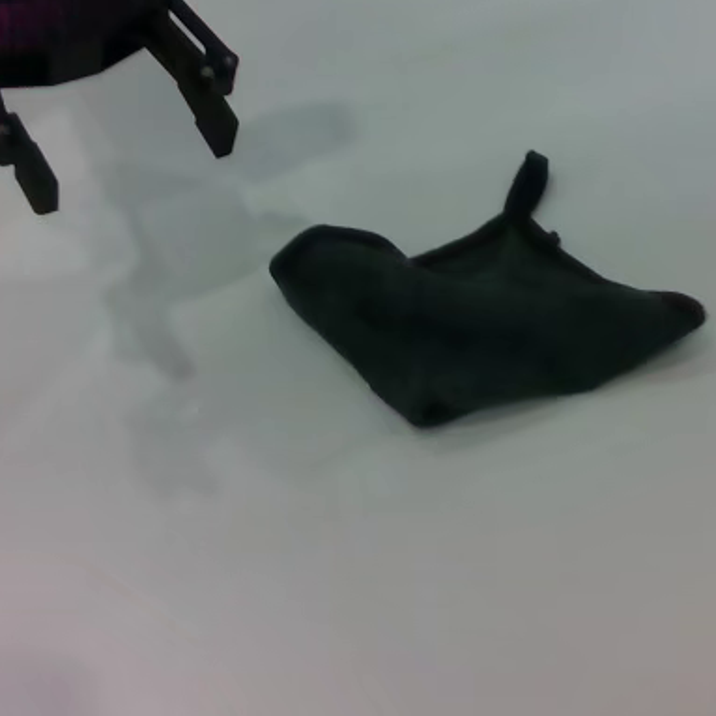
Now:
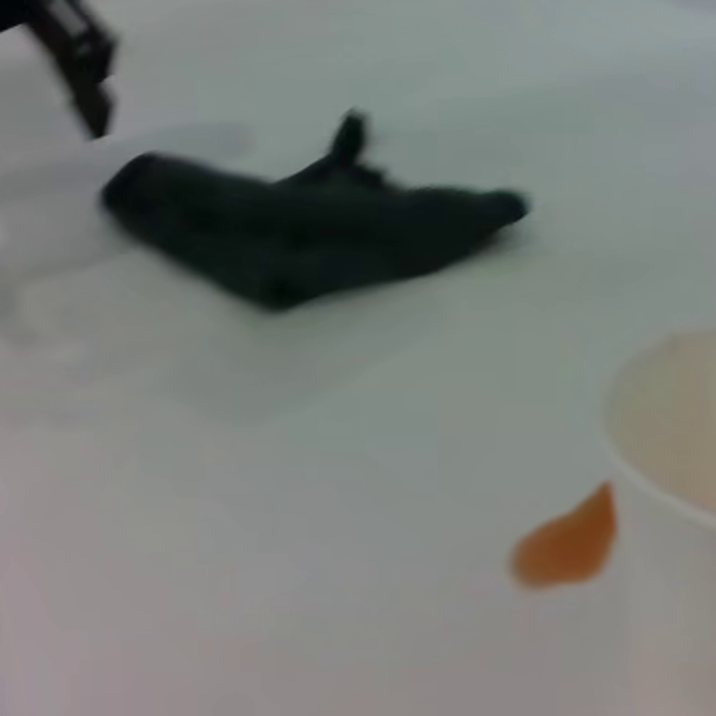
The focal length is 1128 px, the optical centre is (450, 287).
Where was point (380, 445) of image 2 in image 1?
[520, 623]
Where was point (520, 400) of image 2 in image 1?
[674, 581]
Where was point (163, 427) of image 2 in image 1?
[307, 568]
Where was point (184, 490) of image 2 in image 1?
[321, 656]
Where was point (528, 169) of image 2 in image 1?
[714, 246]
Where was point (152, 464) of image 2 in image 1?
[293, 616]
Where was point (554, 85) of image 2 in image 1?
out of view
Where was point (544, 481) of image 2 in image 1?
[690, 699]
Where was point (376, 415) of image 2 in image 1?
[520, 581]
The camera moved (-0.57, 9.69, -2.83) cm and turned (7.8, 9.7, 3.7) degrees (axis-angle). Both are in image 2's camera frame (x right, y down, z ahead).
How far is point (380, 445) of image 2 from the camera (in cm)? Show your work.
Match in image 1: (520, 623)
Lens distortion: small
Corrected for the turn = (520, 623) rotated by (-7.8, -9.7, -3.7) degrees = (355, 800)
Shift in y = 800 − 445 = 355 px
Pixels from centre = 800 − 287 = 513 px
Depth = (focal length × move down − pixels from centre × move ahead) / shift = (1128 × 9.69 − 513 × (-2.83)) / 355 = (10930.32 − (-1451.79)) / 355 = 12382.11 / 355 = 34.9 cm
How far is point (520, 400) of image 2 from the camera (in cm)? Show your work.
Match in image 1: (674, 581)
Lens distortion: small
Corrected for the turn = (674, 581) rotated by (-7.8, -9.7, -3.7) degrees = (510, 735)
Shift in y = 735 − 400 = 335 px
Pixels from centre = 735 − 287 = 448 px
Depth = (focal length × move down − pixels from centre × move ahead) / shift = (1128 × 9.69 − 448 × (-2.83)) / 335 = (10930.32 − (-1267.84)) / 335 = 12198.16 / 335 = 36.4 cm
